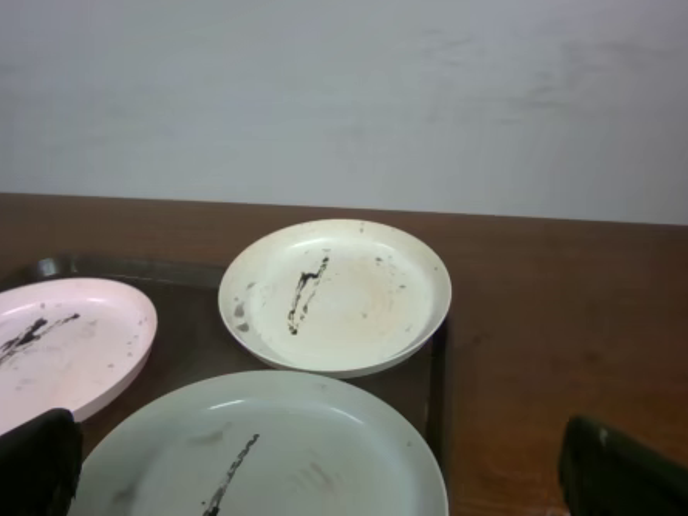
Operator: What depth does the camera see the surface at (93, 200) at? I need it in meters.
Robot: About 0.673 meters
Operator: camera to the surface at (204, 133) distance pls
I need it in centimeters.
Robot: About 62.6 centimeters
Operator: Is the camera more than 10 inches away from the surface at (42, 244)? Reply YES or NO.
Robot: YES
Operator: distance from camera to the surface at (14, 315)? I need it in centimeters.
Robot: About 42.0 centimeters
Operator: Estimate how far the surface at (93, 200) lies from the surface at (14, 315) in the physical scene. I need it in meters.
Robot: About 0.291 meters
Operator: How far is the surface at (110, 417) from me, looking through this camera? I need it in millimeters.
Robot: About 326 millimeters
